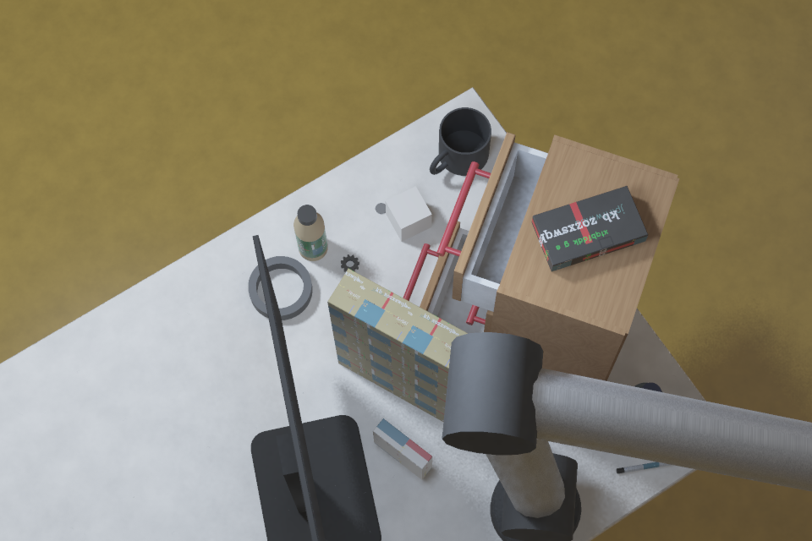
Q: The pencil @ (640,467) is how far from the camera in m? Just the number.
A: 2.19
Q: Which of these is closer to the viewer: pixel (683,4) or the box @ (403,449)?
A: box @ (403,449)
Q: Need depth of the mug @ (463,141) from the camera. Report lengths in m. Just the number.
A: 2.39
Q: In terms of distance from the camera, by what margin does pixel (388,63) exceed pixel (754,464) in m? Just the number.
A: 1.88
Q: I want to know how far pixel (279,529) is from the pencil @ (640,467). Report lengths in m. Just the number.
A: 0.56
Q: How far does the camera sit from pixel (361,521) in m? Just the number.
A: 2.17
Q: Which sits closer to the camera, pixel (583,327) or pixel (279,529), in this frame?
A: pixel (583,327)
Q: Is pixel (564,492) more than 5 metres from where the picture was taken?
A: no
